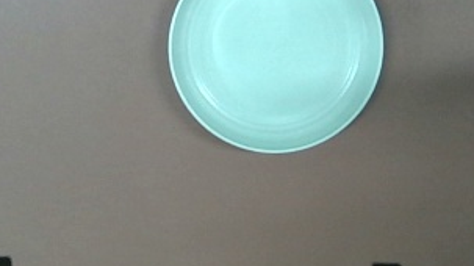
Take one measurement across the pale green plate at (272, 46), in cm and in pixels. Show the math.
Physical size ≈ 18.5 cm
Edge pixels: (169, 46), (382, 46)
Apparent size = 382 − 169 = 213 px
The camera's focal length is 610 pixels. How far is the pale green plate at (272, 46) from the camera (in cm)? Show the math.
Distance from the camera = focal length × physical size / apparent size = 610 × 18.5 / 213 = 53.0 cm
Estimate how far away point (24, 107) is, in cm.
55.9
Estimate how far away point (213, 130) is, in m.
0.54
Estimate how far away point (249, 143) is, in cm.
54.5
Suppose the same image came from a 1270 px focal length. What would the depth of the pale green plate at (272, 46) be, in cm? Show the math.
Distance from the camera = focal length × physical size / apparent size = 1270 × 18.5 / 213 = 110.3 cm
